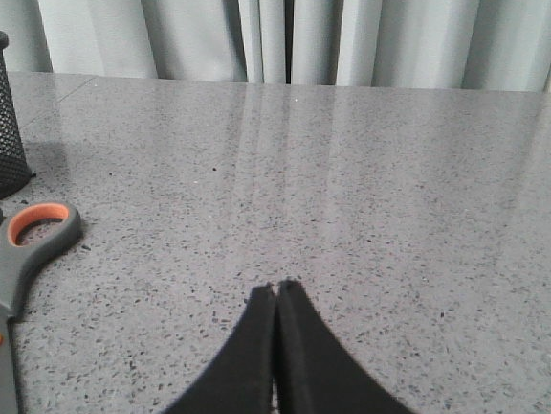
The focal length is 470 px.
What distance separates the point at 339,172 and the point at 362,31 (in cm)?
28.5

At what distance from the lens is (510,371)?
0.197m

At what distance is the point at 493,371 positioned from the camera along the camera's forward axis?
0.645ft

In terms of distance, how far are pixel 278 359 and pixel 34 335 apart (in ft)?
0.527

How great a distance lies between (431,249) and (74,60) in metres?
0.506

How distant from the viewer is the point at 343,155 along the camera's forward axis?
0.388 m

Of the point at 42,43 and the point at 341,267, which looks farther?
the point at 42,43

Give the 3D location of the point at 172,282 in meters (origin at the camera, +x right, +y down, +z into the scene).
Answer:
(-0.052, 0.038, 0.240)

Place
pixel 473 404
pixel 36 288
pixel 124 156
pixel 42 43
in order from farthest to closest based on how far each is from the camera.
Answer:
1. pixel 42 43
2. pixel 124 156
3. pixel 36 288
4. pixel 473 404

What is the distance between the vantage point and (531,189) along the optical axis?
13.53 inches

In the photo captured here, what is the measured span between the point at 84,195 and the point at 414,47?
440 millimetres

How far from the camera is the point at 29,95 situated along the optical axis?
50.0 cm

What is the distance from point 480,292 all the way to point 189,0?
49.5cm

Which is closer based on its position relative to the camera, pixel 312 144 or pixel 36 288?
pixel 36 288

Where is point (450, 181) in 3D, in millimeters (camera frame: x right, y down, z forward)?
(131, -19, 351)

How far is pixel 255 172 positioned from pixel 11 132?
16.5 cm

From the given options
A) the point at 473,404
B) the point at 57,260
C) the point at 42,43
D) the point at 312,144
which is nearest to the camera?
the point at 473,404

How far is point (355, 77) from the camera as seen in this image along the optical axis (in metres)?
0.595

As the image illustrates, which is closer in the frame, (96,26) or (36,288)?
(36,288)

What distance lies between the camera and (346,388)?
7.1 centimetres

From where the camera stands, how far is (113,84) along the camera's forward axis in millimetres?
550

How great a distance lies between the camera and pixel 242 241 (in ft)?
0.896

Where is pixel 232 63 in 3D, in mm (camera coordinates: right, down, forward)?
(-56, -189, 615)
